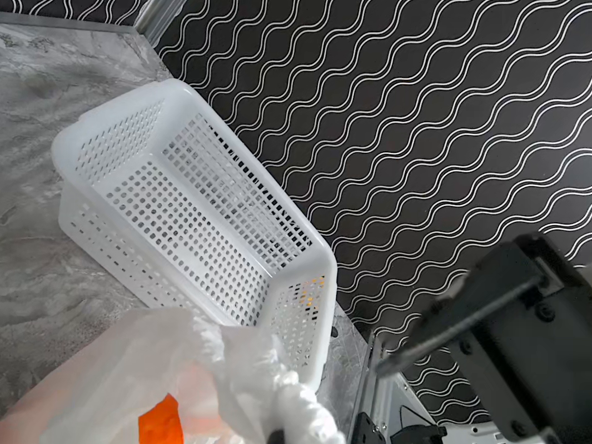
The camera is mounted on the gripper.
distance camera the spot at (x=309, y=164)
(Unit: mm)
The camera is separated from the spot at (x=309, y=164) by 719 mm.
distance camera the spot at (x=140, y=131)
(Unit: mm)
The camera is separated from the spot at (x=140, y=131) by 465 mm.
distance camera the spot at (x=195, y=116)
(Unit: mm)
The camera is separated from the spot at (x=195, y=116) by 522 mm.
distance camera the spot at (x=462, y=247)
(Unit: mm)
The camera is separated from the spot at (x=462, y=247) by 658 mm.
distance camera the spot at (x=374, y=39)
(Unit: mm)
The camera is separated from the spot at (x=374, y=39) by 616 mm.
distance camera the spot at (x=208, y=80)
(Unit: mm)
The camera is separated from the spot at (x=208, y=80) by 746 mm.
